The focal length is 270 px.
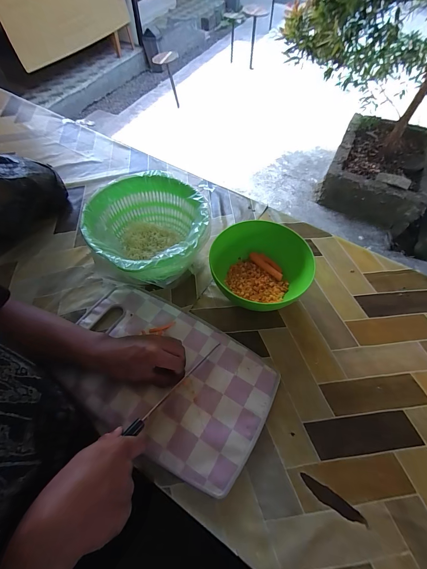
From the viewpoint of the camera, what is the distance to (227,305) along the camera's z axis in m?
0.528

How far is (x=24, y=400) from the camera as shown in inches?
11.23

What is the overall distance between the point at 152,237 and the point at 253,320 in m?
0.276

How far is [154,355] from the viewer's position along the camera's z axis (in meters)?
0.390

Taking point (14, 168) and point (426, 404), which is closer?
point (426, 404)

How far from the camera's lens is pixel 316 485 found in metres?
0.381

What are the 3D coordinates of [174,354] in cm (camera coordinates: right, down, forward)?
(-6.0, 10.8, 41.6)

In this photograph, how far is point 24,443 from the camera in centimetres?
27.3

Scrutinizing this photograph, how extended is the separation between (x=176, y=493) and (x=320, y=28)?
1.836 m

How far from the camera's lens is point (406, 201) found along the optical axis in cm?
176.1

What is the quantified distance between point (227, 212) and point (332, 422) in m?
0.491

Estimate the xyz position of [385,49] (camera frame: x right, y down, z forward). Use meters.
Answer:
(1.060, -1.451, 1.661)

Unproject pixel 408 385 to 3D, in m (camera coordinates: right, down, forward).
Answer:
(0.329, 0.171, 0.455)

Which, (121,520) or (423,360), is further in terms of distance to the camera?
(423,360)

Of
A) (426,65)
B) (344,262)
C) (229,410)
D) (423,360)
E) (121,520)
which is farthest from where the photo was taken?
(426,65)

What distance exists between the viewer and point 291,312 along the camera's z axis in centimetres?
51.4

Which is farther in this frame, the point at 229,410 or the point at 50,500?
the point at 229,410

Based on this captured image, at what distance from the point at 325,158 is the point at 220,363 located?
2.511 m

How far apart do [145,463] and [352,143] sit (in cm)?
245.0

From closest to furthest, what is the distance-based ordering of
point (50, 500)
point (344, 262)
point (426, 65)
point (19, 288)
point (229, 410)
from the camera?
1. point (50, 500)
2. point (229, 410)
3. point (19, 288)
4. point (344, 262)
5. point (426, 65)

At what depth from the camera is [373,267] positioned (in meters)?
0.585

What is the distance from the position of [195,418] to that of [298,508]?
0.181 meters

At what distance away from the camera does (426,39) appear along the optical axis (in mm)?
1886
